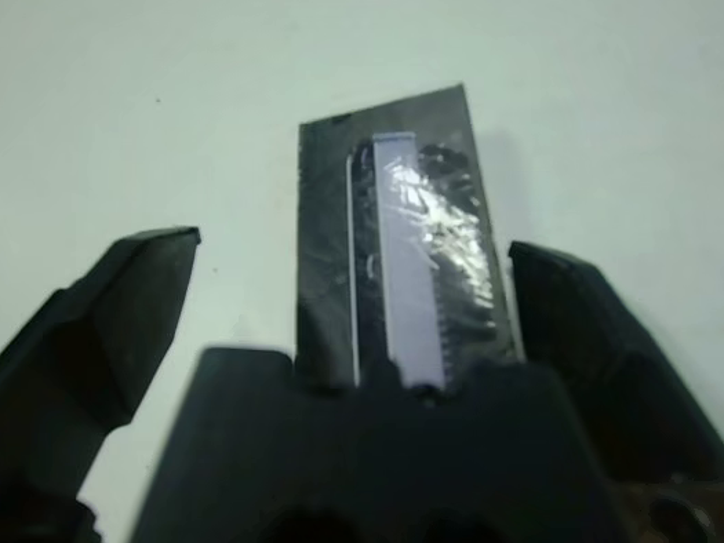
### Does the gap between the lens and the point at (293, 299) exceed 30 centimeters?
no

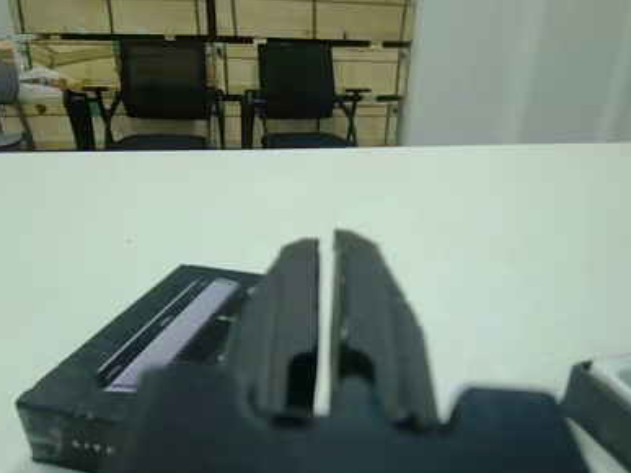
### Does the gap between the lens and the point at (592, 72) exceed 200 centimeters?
yes

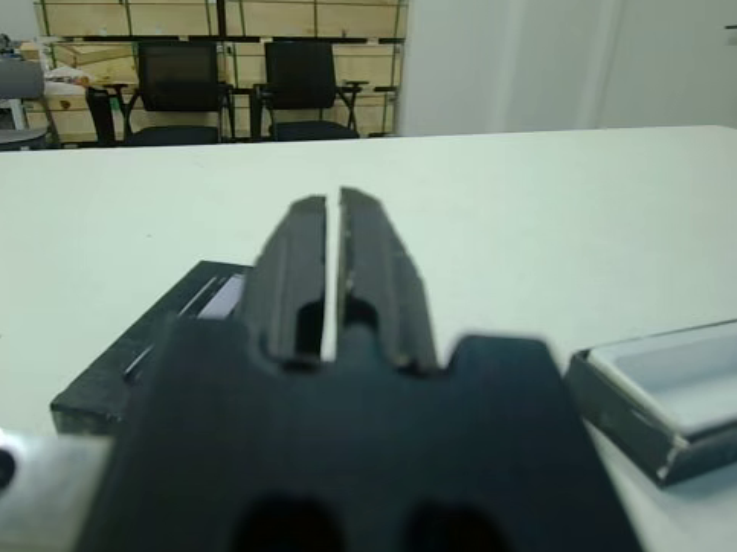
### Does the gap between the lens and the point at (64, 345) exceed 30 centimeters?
no

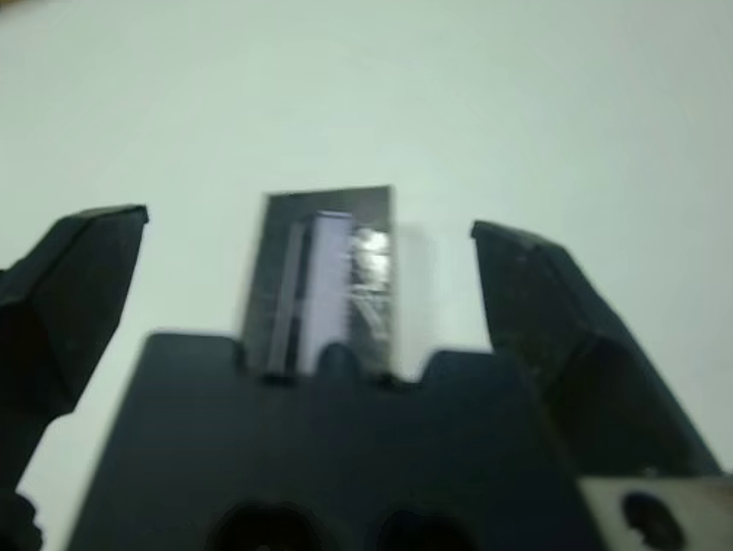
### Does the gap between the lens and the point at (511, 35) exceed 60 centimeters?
no

